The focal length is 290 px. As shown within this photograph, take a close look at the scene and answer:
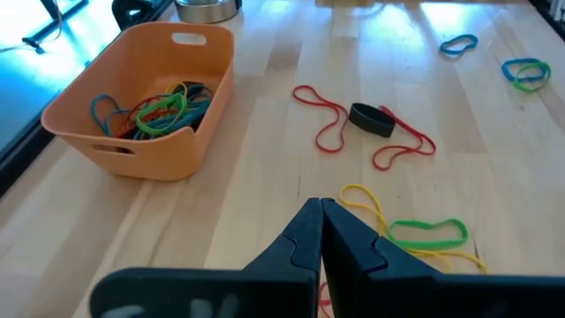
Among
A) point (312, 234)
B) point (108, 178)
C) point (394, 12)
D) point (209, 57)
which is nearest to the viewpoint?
point (312, 234)

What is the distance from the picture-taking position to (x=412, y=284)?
4.0cm

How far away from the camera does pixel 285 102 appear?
15.17 inches

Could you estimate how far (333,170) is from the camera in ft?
1.024

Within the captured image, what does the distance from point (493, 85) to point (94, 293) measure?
496 millimetres

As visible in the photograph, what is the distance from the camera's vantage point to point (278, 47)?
1.553 ft

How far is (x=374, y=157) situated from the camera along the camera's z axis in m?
0.321

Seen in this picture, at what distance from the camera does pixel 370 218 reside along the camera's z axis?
10.79 inches

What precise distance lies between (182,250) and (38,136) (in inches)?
9.61

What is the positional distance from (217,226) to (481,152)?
301 millimetres

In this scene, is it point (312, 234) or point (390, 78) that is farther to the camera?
point (390, 78)

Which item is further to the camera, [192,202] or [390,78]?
[390,78]

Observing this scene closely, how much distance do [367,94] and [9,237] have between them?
430 mm

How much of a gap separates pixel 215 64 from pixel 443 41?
0.374 meters

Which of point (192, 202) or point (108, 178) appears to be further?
point (108, 178)

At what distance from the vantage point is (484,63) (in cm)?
43.1

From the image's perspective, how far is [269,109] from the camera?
37.6cm

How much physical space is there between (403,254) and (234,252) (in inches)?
8.45

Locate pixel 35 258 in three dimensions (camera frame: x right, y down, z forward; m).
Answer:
(-0.228, 0.088, 0.258)

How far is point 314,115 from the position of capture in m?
0.367

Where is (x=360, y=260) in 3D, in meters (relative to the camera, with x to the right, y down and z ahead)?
(0.017, 0.021, 0.062)

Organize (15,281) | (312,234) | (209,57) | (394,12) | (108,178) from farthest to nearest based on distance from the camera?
(394,12) > (209,57) > (108,178) > (15,281) > (312,234)

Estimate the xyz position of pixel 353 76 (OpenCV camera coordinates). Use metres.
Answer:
(0.100, -0.125, 0.417)
